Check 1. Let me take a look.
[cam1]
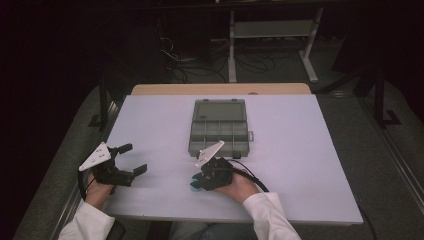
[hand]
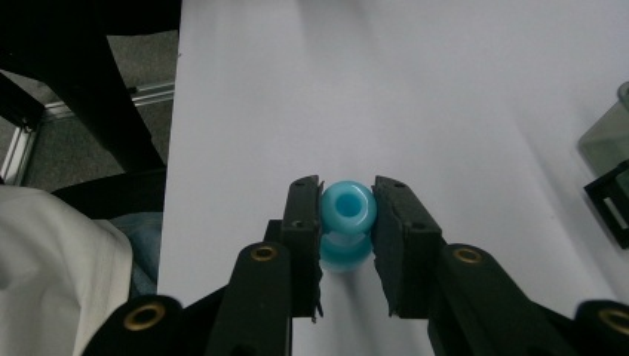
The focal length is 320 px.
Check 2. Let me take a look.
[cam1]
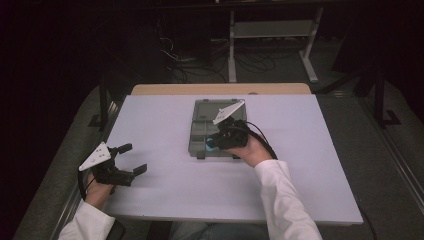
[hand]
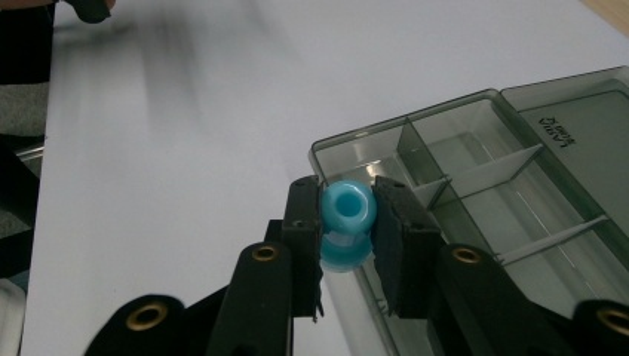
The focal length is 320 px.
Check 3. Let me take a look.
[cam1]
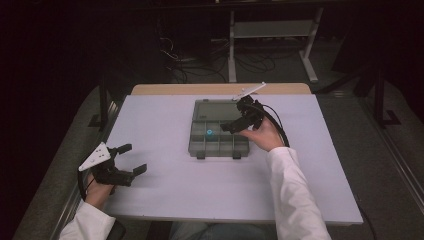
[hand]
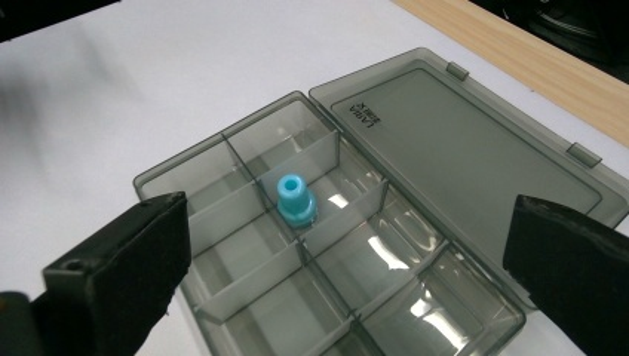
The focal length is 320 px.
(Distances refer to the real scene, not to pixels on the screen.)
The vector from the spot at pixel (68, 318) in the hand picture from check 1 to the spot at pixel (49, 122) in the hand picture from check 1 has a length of 103.9 centimetres.
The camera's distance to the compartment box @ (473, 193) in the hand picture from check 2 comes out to 21.8 centimetres.
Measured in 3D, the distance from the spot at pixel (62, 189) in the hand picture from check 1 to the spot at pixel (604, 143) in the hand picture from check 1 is 44.3 centimetres.
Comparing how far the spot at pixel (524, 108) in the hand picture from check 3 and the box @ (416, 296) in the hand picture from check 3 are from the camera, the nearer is the box @ (416, 296) in the hand picture from check 3.
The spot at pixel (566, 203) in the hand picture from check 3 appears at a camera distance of 21.6 centimetres.
